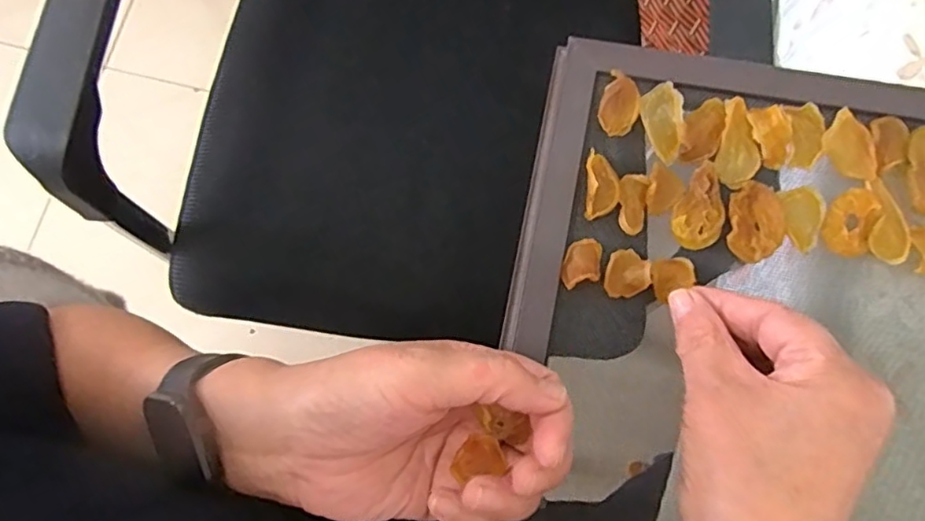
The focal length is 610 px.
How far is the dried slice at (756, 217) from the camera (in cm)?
29.3
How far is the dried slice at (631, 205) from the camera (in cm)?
29.5
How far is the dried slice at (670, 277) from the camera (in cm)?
28.8
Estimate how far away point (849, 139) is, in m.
0.289
